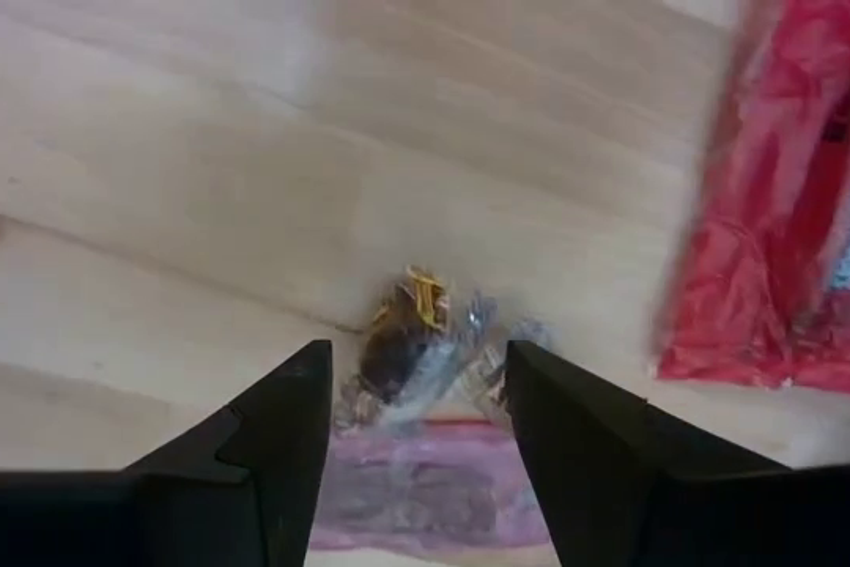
If the robot grabbed the red packet at x=795, y=237 when it meant to grab the pink packet at x=417, y=492, did it err to the left or right?
right
Which half of the photo should I crop off to keep the red packet at x=795, y=237, right or left?
left
If this photo were rotated 180 degrees, which would then sit nearer the bottom edge, the pink packet at x=417, y=492 or the red packet at x=795, y=237?
the red packet
